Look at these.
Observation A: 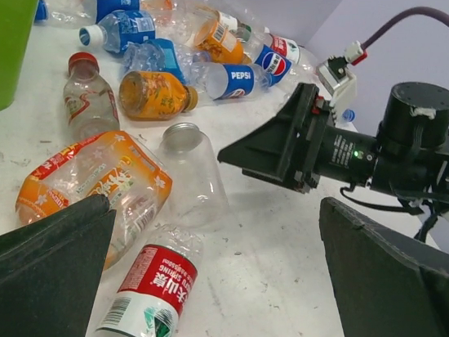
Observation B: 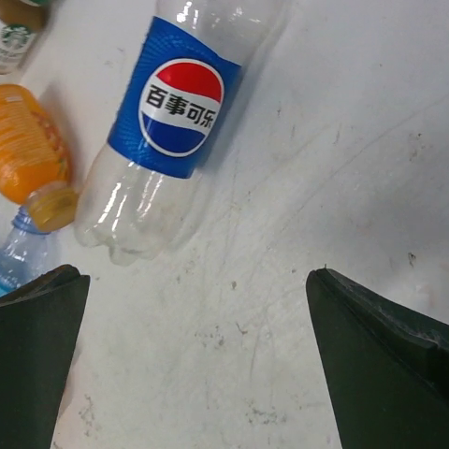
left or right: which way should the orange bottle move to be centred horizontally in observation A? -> right
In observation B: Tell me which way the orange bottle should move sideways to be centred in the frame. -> right
